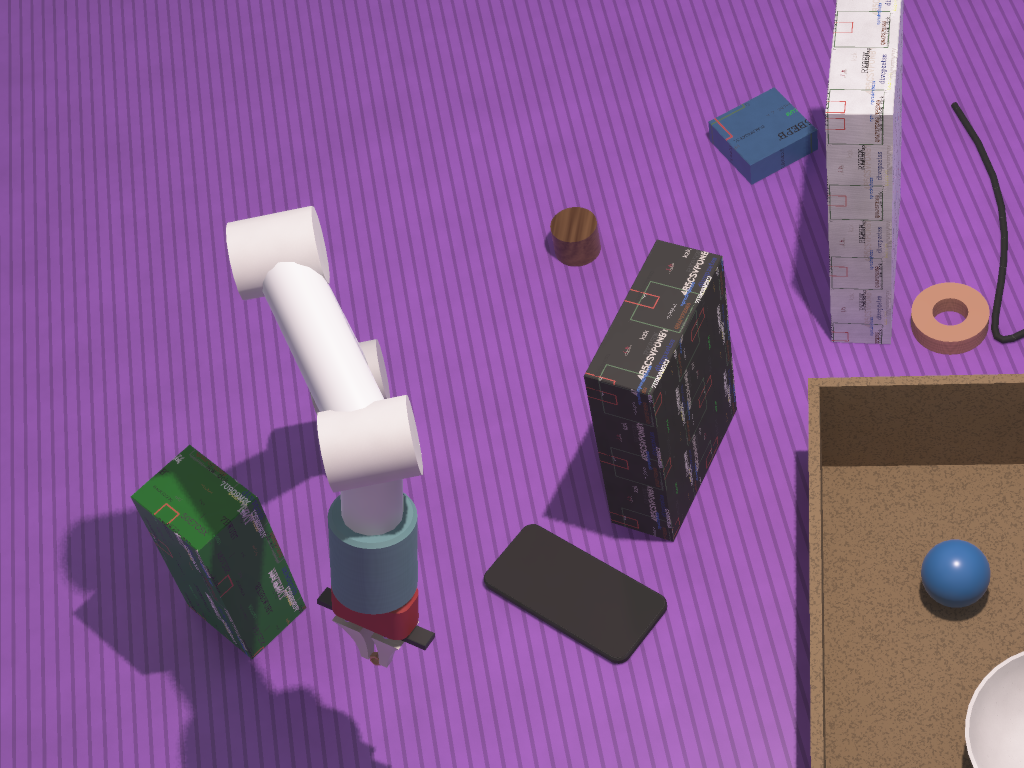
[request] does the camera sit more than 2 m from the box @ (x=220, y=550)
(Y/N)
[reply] N
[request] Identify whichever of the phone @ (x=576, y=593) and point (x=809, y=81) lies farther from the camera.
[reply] point (x=809, y=81)
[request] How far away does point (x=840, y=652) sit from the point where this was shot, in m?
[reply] approximately 1.62 m
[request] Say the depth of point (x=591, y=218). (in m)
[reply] approximately 1.91 m
